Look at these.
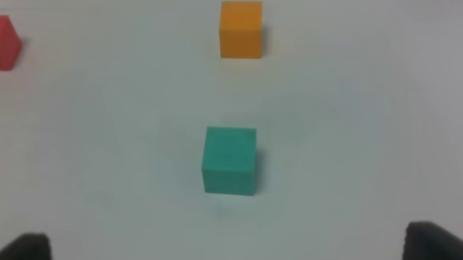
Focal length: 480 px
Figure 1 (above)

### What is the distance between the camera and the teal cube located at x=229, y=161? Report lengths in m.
Roughly 0.369 meters

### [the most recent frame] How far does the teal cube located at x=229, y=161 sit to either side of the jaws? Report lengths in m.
0.016 meters to the right

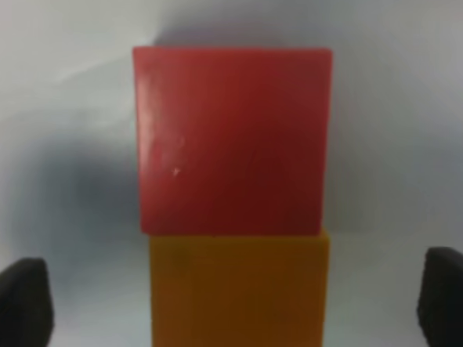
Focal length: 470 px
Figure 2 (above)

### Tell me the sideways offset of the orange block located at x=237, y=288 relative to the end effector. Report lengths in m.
0.001 meters to the right

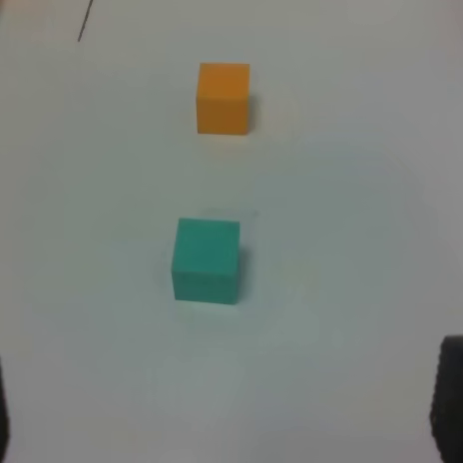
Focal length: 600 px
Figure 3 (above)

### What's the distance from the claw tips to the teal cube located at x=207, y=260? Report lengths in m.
Roughly 0.250 meters

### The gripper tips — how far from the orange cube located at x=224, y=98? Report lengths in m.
Roughly 0.360 meters

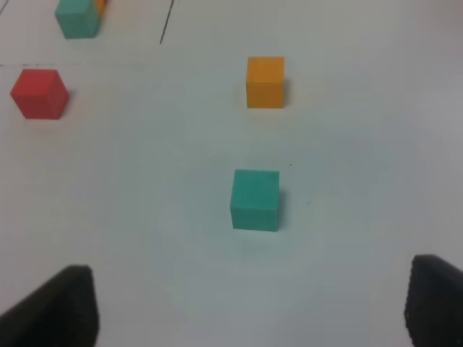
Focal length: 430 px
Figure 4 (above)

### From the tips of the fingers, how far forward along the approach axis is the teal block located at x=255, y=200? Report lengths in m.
Roughly 0.234 meters

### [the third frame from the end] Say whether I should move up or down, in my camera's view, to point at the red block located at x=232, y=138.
Up

